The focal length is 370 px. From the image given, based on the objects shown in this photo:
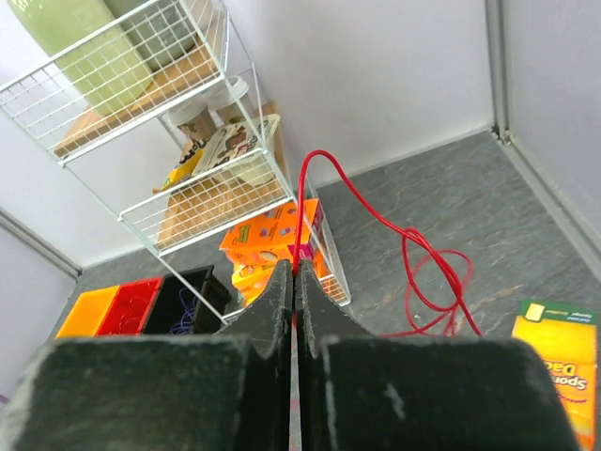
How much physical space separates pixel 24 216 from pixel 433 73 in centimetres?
105.1

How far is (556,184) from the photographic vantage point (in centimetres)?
59.3

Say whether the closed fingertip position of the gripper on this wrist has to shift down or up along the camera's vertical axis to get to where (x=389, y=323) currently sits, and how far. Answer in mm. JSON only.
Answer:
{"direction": "down", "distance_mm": 127}

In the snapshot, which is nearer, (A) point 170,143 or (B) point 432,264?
(B) point 432,264

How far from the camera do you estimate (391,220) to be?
0.685 metres

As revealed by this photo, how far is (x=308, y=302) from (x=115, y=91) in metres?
0.358

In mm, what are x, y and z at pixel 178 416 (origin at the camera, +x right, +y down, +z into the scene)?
(-10, 16, 30)

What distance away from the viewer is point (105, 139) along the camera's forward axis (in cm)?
36.0

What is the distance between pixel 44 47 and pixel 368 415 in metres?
0.436

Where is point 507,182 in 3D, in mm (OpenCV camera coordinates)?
(362, -75, 631)

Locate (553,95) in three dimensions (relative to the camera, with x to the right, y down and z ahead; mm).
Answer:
(373, -191, 531)

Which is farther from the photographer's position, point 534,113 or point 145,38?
point 534,113

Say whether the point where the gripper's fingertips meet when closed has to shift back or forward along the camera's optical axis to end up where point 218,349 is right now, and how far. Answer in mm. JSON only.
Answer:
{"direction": "back", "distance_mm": 116}

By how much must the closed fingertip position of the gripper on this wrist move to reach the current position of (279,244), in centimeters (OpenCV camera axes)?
(-2.7, 1.0, 39.9)

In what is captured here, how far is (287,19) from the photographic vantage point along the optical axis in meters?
0.638

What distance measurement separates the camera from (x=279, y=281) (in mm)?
119

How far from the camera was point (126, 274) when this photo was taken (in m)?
0.939

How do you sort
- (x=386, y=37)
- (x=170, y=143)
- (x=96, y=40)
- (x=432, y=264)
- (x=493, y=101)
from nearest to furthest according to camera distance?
(x=96, y=40)
(x=432, y=264)
(x=386, y=37)
(x=493, y=101)
(x=170, y=143)

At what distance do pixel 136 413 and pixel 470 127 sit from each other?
858mm

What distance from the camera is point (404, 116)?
0.760 meters

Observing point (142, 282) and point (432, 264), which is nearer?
point (432, 264)

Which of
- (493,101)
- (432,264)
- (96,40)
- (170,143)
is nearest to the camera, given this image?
(96,40)

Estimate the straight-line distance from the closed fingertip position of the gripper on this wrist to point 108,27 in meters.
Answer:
0.282

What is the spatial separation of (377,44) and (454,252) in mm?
397

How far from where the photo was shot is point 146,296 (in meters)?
0.758

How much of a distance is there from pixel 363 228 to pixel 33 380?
0.683m

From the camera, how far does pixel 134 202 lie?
91.9cm
